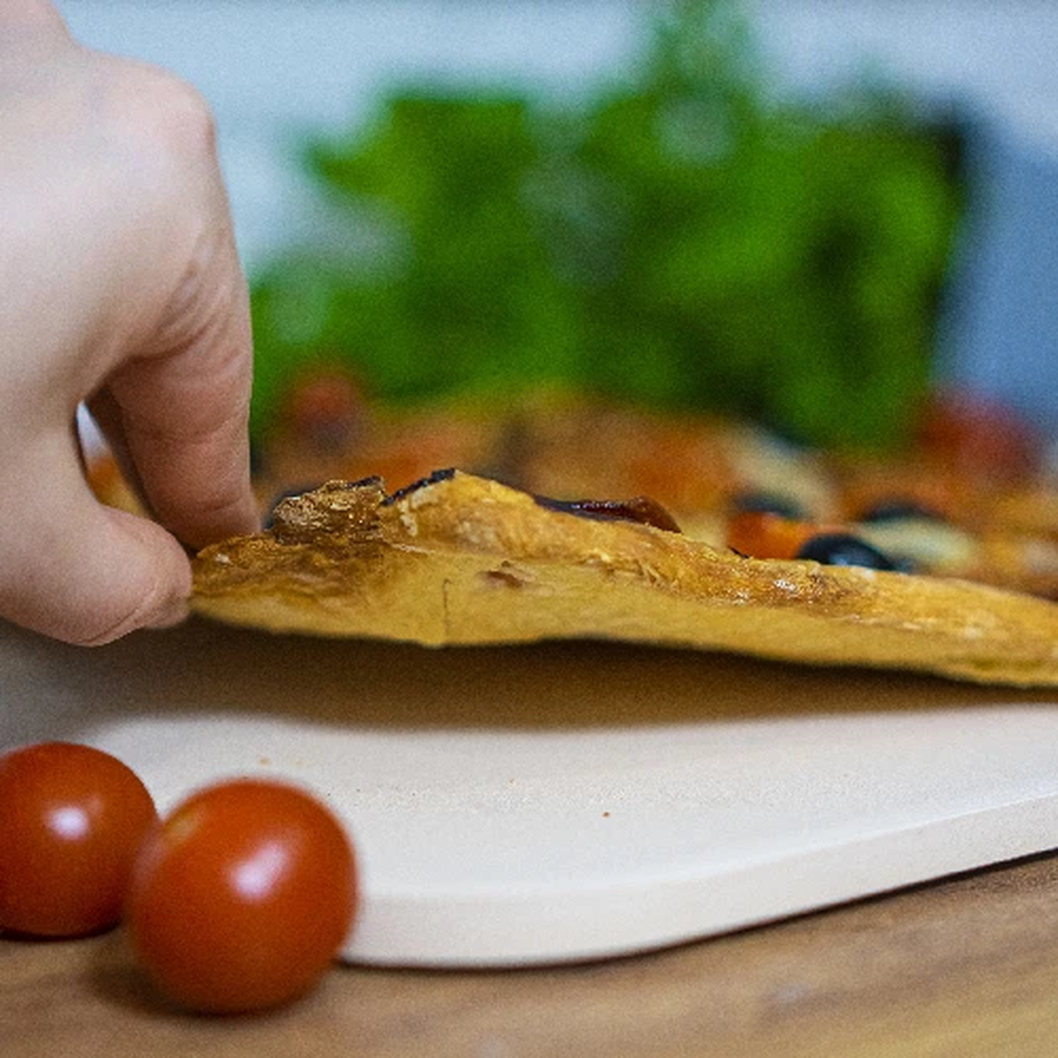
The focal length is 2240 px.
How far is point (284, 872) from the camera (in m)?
0.266
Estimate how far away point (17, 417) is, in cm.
26.1
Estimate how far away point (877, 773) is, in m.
0.324
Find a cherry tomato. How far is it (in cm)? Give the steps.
Position in the image: (242, 896)
Edge pixels: (168, 995), (316, 800)
Apparent size = sqrt((316 - 168)**2 + (995 - 800)**2) = 245 px
Physical size ~ 2.9 cm
Distance from the camera = focal length * physical size / apparent size = 2240 * 2.9 / 245 = 26.5 cm
